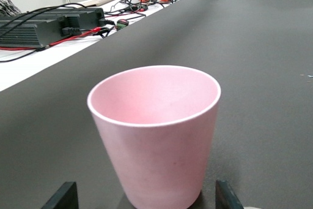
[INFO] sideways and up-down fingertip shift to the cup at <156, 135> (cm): right by 1 and up by 5
